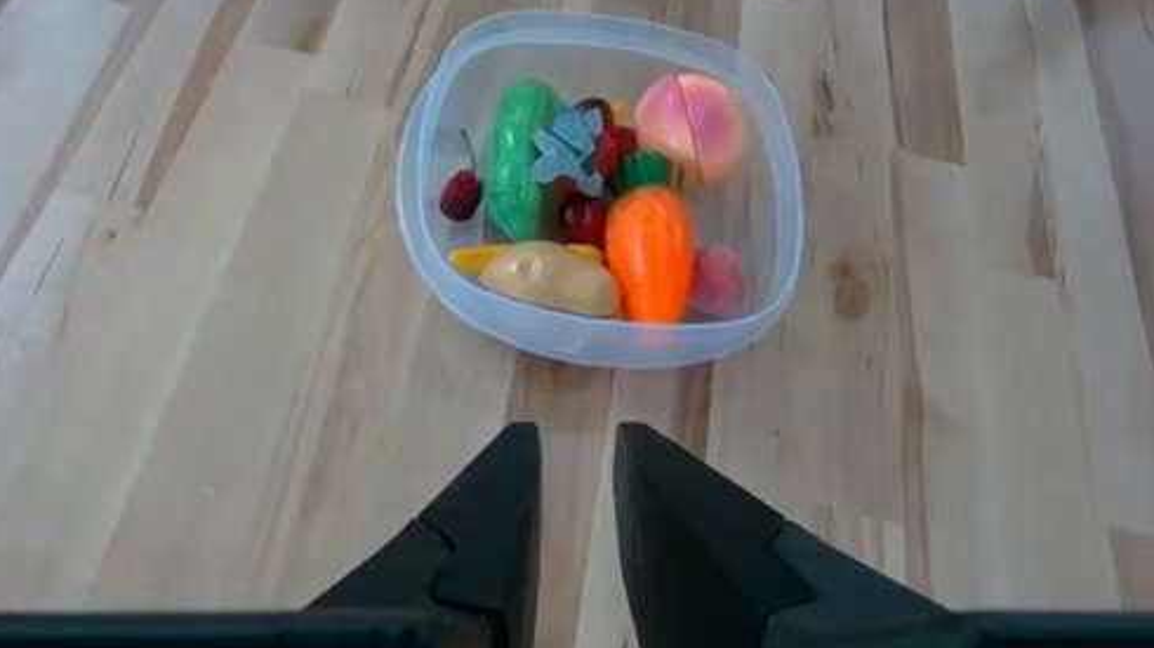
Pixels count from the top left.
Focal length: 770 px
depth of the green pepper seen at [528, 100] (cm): 34.9
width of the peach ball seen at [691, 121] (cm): 5.5
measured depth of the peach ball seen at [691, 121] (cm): 33.9
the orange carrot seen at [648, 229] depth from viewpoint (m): 0.315
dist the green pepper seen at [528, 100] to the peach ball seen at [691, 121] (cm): 7.4
